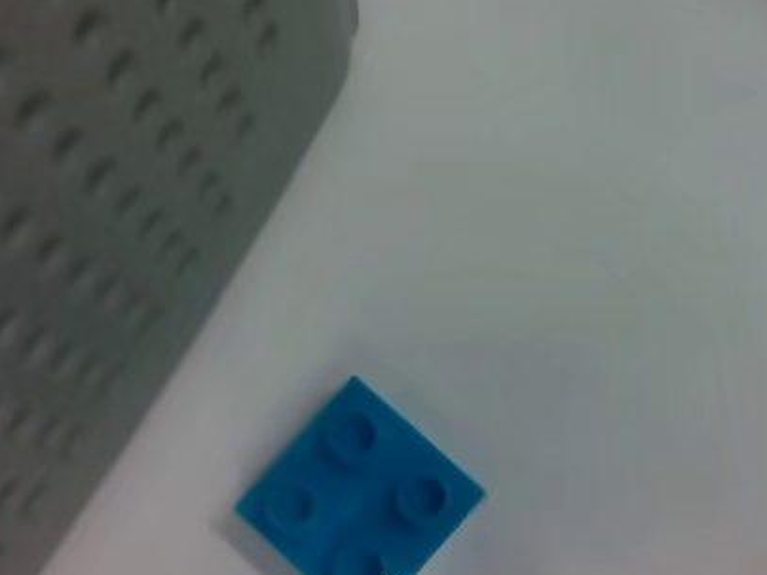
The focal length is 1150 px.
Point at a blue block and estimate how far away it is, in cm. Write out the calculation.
Position in the image: (361, 501)
Edge pixels: (296, 571), (422, 434)
Apparent size = √((422 − 296)² + (571 − 434)²) = 186 px
True size ≈ 3.1 cm
Distance = focal length × true size / apparent size = 1150 × 3.1 / 186 = 19.2 cm
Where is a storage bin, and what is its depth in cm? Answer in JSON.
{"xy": [52, 192], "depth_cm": 12.0}
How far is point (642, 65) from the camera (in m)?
0.22
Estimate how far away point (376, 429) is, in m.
0.20
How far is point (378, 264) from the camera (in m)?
0.21
